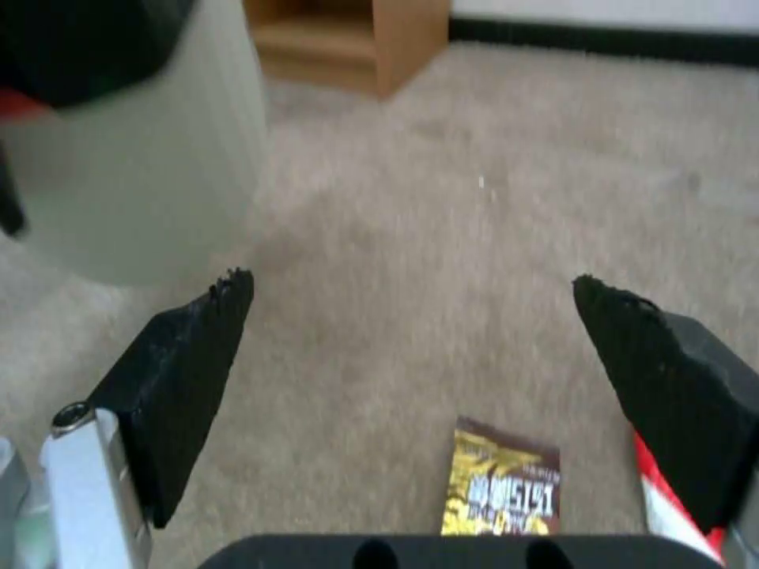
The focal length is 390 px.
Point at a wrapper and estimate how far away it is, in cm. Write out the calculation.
Location: (503, 491)
Edges: (449, 475), (560, 491)
Apparent span = √((560 - 449)² + (491 - 475)²) = 112 px
Actual span ≈ 7.8 cm
Distance = focal length · actual span / apparent span = 390 · 7.8 / 112 = 27.2 cm
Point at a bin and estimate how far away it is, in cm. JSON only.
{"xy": [134, 159], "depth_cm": 19.6}
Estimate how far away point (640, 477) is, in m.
0.28
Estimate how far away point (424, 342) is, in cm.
37.1
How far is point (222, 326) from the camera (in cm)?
10.3
